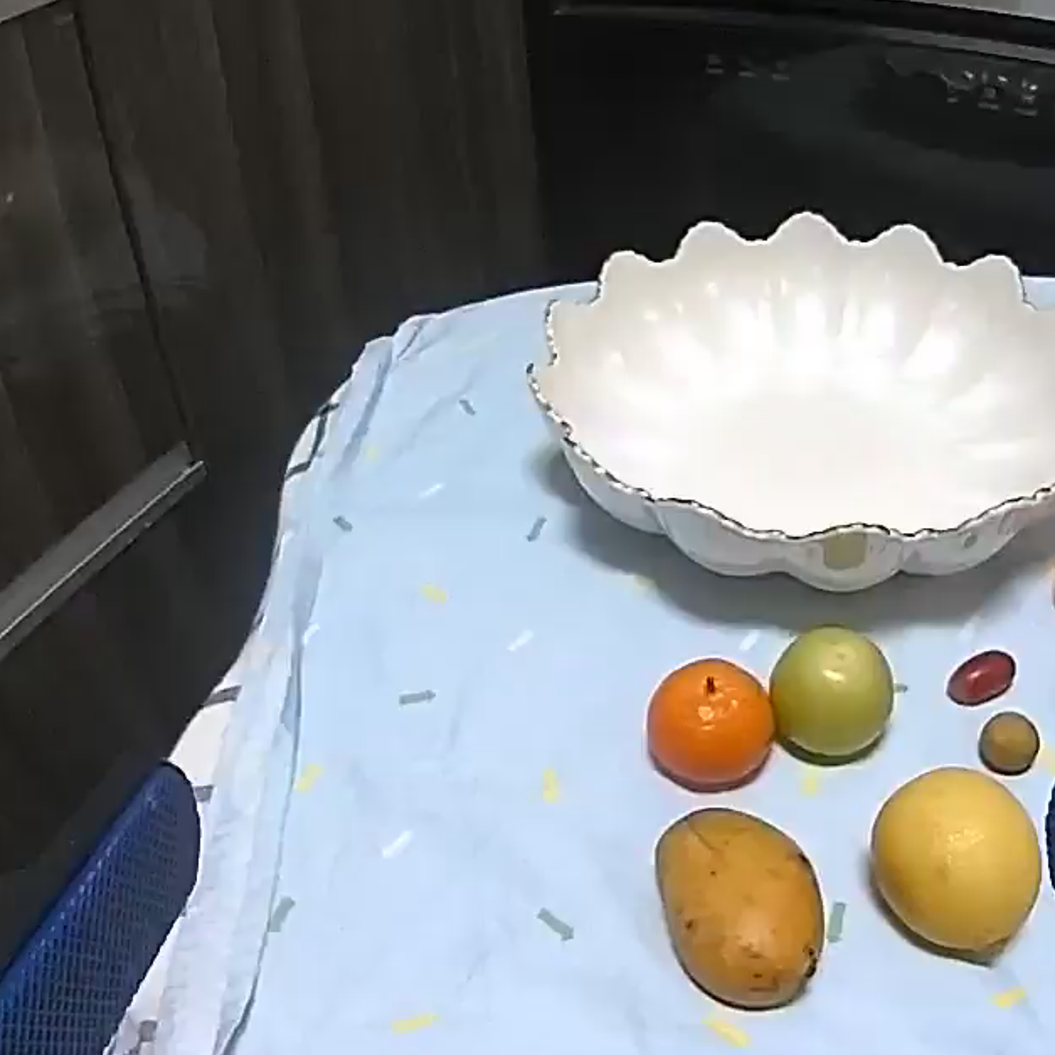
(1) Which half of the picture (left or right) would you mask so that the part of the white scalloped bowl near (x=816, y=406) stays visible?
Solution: left
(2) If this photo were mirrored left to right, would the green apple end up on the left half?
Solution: yes
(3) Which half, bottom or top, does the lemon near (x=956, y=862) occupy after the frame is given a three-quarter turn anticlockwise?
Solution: bottom
